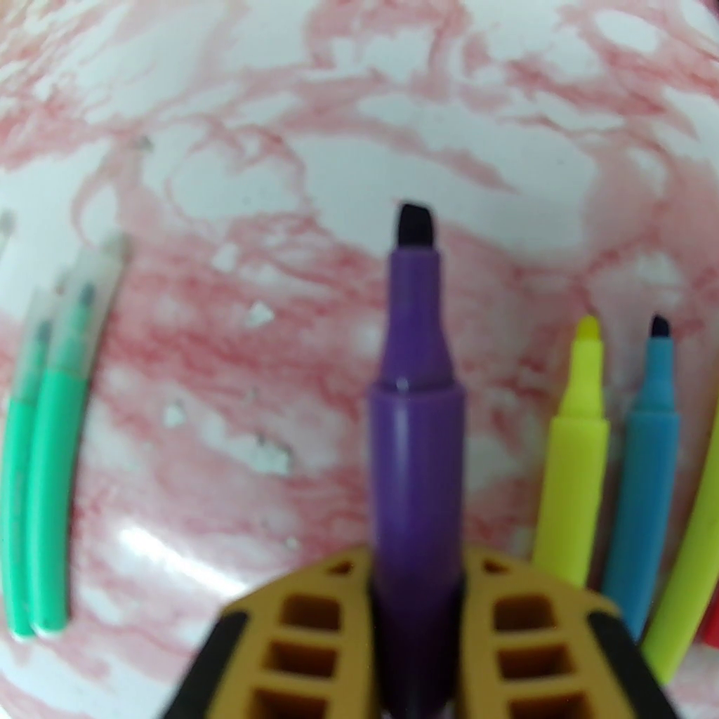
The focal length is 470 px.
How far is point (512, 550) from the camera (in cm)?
11.2
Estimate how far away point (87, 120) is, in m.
0.123
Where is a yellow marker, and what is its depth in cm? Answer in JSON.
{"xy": [684, 600], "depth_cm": 9.9}
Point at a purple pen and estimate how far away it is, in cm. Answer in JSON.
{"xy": [416, 398], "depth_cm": 7.6}
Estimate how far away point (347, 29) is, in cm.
13.0
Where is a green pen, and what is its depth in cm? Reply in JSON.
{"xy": [92, 283], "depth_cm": 11.1}
